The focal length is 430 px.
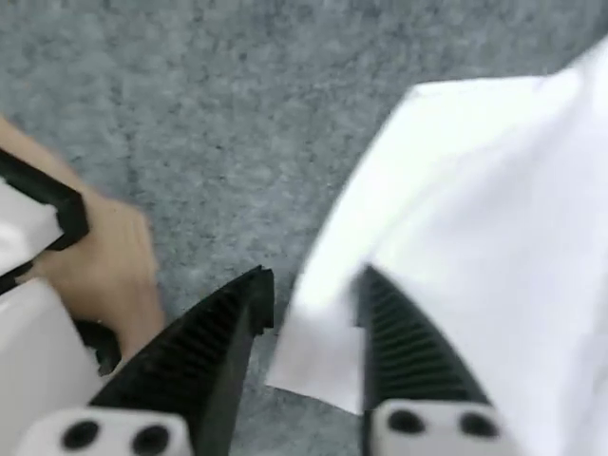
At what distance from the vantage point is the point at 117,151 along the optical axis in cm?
11.3

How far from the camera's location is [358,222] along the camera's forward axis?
11.4 cm

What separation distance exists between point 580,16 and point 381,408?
8.6 cm

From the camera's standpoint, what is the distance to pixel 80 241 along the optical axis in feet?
0.42

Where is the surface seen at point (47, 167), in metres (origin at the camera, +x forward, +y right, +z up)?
(0.118, -0.068, 0.015)

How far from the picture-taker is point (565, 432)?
5.40 inches

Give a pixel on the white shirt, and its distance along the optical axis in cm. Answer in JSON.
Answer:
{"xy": [475, 209], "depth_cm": 10.7}

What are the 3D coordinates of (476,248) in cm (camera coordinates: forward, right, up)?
(11.3, 4.6, -0.7)

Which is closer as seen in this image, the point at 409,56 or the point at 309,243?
the point at 409,56

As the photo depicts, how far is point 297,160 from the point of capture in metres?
0.11

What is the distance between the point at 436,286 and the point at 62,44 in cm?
11.2

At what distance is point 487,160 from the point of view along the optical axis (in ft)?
0.33

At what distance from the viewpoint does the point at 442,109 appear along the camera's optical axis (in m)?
0.10

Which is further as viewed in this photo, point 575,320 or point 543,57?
point 575,320

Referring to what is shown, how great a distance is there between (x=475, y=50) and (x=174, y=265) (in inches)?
3.81

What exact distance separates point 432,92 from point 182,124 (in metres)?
0.06

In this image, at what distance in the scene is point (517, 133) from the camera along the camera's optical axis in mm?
98
